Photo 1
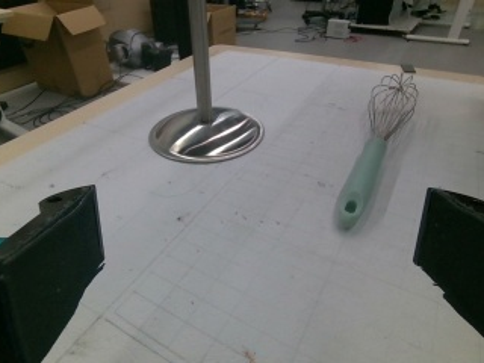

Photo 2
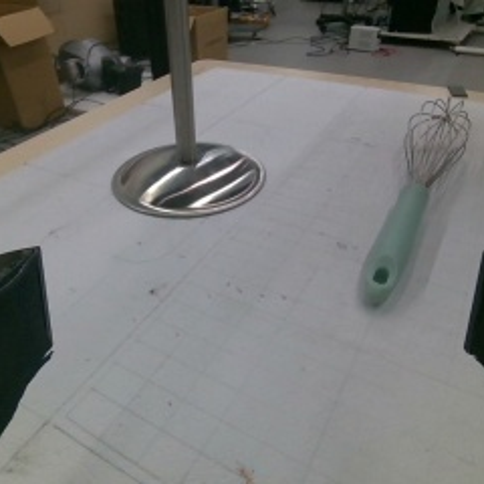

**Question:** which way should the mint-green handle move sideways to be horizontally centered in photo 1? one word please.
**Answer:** left

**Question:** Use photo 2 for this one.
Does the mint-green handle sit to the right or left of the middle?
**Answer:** right

